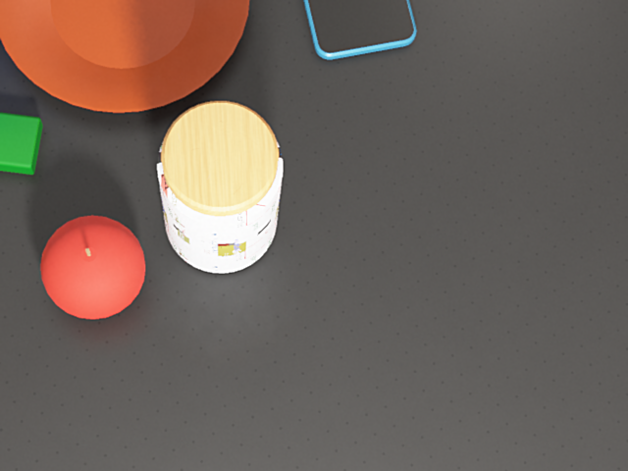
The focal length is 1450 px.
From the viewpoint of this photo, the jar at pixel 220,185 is 87.5 centimeters away.
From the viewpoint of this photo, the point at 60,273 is 93.8 centimeters away.
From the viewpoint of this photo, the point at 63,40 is 104.1 centimeters away.
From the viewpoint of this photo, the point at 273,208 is 92.3 centimeters away.
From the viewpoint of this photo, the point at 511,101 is 105.2 centimeters away.
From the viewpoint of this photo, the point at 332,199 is 102.3 centimeters away.
